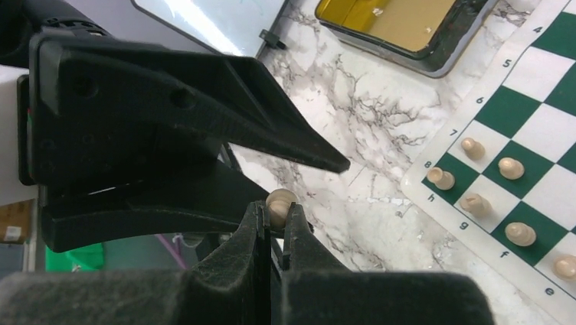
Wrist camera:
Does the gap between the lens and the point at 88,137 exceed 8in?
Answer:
no
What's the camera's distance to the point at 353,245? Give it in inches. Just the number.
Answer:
14
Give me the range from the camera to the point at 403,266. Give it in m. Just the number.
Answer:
0.31
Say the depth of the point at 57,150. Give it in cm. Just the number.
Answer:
13
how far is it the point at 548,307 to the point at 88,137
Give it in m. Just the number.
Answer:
0.31
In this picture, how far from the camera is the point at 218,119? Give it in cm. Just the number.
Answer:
13
